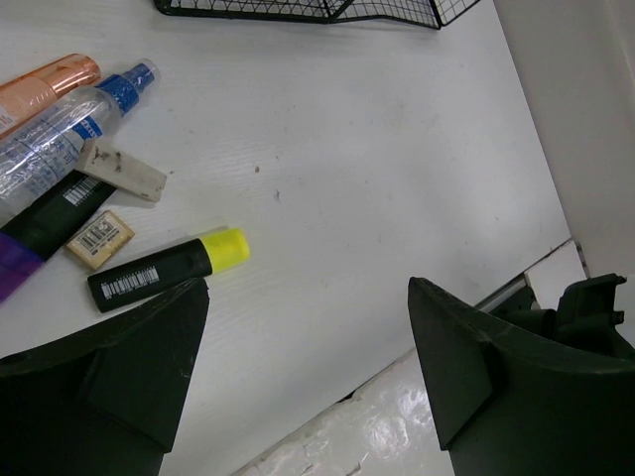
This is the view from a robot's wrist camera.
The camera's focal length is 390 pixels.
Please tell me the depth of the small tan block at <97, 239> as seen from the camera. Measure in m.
0.231 m
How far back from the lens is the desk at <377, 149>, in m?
0.414 m
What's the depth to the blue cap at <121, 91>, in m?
0.247 m
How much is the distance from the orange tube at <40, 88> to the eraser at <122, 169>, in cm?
6.8 cm
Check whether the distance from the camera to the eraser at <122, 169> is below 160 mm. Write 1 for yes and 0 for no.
0
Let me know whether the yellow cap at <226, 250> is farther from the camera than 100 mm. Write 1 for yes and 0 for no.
1
